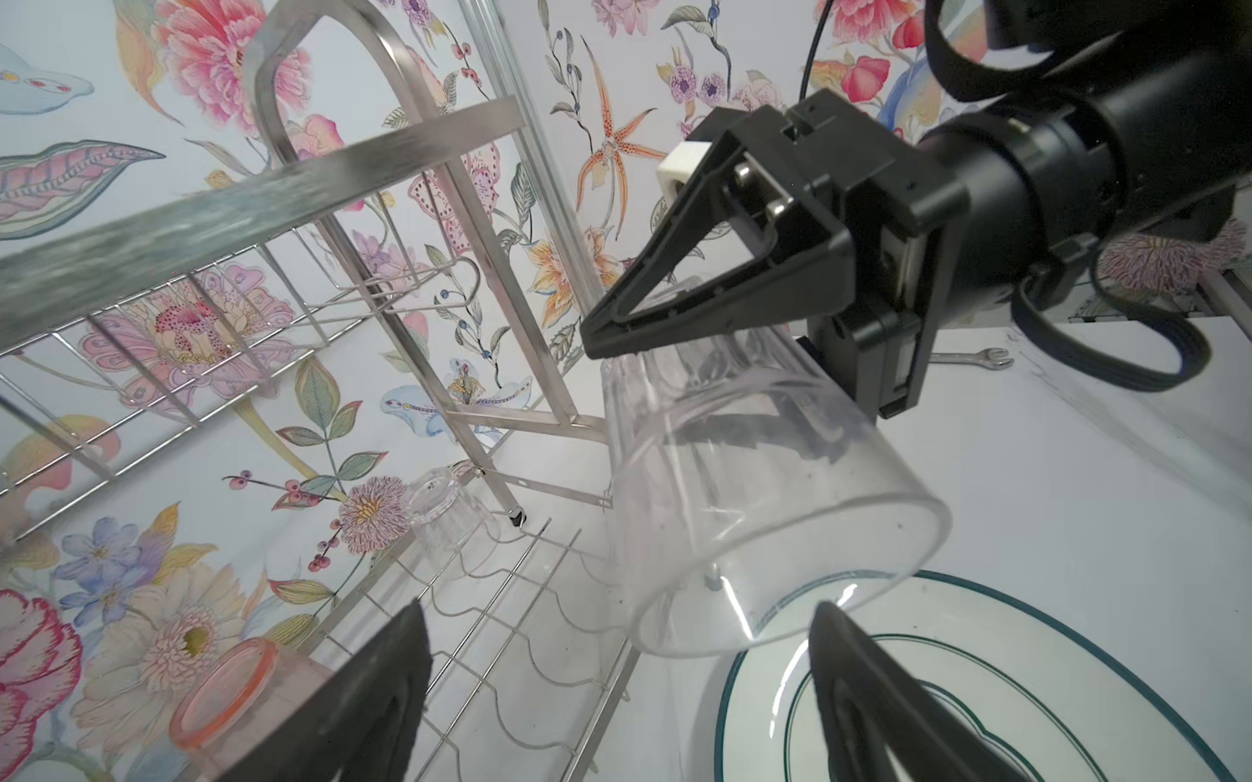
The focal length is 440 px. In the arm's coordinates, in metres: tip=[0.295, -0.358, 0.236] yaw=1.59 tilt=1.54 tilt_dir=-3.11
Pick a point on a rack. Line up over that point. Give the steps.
Rack: pixel (167, 253)
Going straight down, the gripper lands: below the image
Gap right in the image ≈ -0.077 m
Gap up in the image ≈ 0.046 m
Image right, in the arm's axes = (cos(yaw), sin(yaw)) = (cos(1.59), sin(1.59)) = (-0.019, 1.000)
Image up, in the arm's axes = (-sin(yaw), cos(yaw)) = (-1.000, -0.019)
Move = gap right × image right + gap up × image up = -0.077 × (-0.019, 1.000) + 0.046 × (-1.000, -0.019) = (-0.045, -0.078) m
Target = tip + move = (0.295, -0.358) + (-0.045, -0.078) = (0.250, -0.436) m
Length of the move = √((-0.045)² + (-0.078)²) = 0.090 m
Lined up already (within 0.02 m)? 0.090 ≥ 0.02, so no
